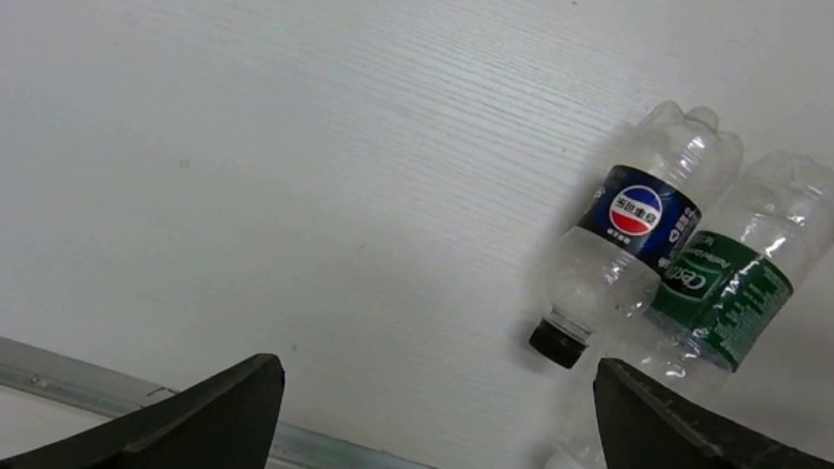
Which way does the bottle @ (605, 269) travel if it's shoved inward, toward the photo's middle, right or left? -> left
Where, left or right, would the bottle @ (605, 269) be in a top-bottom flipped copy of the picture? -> right
